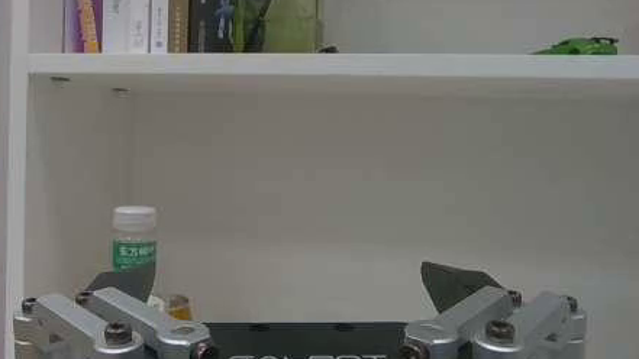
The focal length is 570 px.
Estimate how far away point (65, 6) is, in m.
0.578
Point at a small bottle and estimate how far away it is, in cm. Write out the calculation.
Position in the image: (134, 222)
Endpoints: (113, 238), (155, 238)
Size in the image = 155 − 113 = 42 px
True size ≈ 3.8 cm
Depth = focal length × true size / size in the image = 570 × 3.8 / 42 = 51.6 cm
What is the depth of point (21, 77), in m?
0.522
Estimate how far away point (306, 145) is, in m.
0.708
